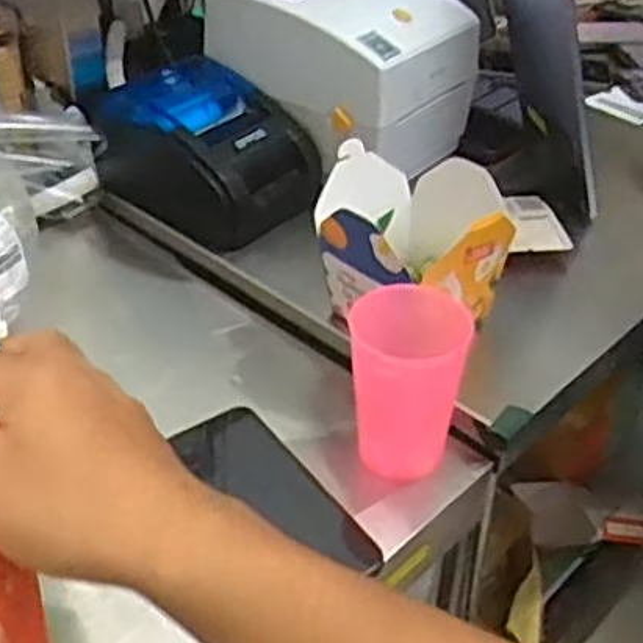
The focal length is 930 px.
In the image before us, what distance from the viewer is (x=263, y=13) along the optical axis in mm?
820

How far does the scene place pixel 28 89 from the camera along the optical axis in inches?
35.24

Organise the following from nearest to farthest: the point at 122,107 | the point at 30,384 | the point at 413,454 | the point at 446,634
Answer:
the point at 446,634
the point at 30,384
the point at 413,454
the point at 122,107

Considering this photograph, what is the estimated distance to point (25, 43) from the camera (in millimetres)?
877

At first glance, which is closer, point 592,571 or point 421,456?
point 421,456

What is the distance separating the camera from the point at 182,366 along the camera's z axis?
0.98 m

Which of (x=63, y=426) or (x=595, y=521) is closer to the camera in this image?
(x=63, y=426)

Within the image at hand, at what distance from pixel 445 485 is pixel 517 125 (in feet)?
1.43

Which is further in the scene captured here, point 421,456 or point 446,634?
point 421,456

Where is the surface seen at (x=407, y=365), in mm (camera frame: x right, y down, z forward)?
(52, 26, 568)

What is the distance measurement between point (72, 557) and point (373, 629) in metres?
0.11

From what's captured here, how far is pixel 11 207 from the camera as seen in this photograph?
0.72 m

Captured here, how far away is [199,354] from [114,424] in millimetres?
587

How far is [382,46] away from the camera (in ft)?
2.60

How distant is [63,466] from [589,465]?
1161mm

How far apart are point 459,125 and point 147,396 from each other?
0.46 metres

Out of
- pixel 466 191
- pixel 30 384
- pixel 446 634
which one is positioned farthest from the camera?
pixel 466 191

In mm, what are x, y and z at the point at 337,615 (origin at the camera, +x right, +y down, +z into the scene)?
(5, 102, 331)

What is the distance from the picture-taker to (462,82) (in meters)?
0.90

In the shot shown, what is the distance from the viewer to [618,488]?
4.609 ft

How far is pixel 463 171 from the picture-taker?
2.288 ft

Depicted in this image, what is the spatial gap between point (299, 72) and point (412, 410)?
1.225 ft

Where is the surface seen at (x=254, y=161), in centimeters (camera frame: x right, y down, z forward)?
(-5.8, -13.8, 80.1)
